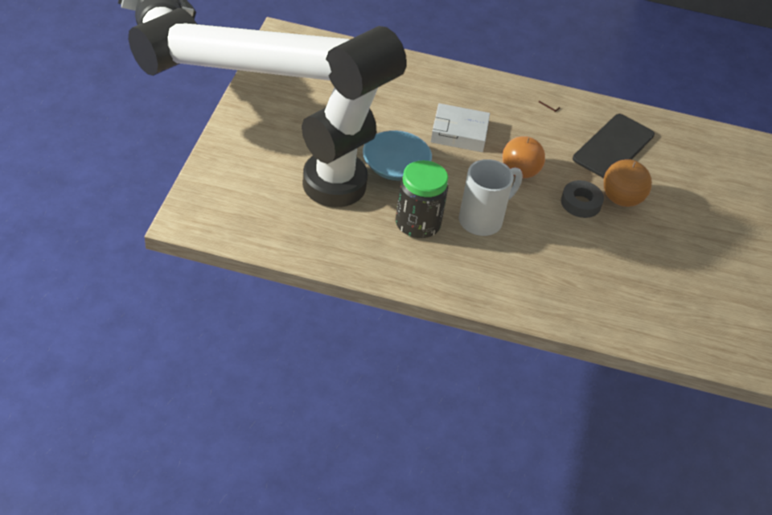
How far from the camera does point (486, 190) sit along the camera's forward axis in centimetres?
166.2

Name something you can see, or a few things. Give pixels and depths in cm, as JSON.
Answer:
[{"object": "mug", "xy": [486, 203], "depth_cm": 168.0}, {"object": "box", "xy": [460, 127], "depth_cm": 185.6}]

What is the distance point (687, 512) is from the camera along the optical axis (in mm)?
2331

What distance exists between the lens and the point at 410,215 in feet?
5.501

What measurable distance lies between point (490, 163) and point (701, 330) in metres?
0.395

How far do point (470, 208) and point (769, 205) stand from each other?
515 millimetres

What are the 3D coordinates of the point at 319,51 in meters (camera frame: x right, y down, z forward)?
(-0.091, -0.283, 1.556)

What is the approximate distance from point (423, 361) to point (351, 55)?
1147 millimetres

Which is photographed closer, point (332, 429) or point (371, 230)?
point (371, 230)

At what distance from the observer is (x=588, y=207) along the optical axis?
5.803 feet

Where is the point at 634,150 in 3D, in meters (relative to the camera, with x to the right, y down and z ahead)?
(0.413, -0.177, 1.886)

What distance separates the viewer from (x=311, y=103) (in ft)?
6.238

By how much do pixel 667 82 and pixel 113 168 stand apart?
1599 millimetres

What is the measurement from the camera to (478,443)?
239.6cm

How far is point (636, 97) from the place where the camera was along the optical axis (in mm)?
3239

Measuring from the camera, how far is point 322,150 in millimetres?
1669

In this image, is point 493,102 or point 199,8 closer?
point 493,102

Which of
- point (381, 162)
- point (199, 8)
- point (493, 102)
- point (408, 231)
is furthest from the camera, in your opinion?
point (199, 8)
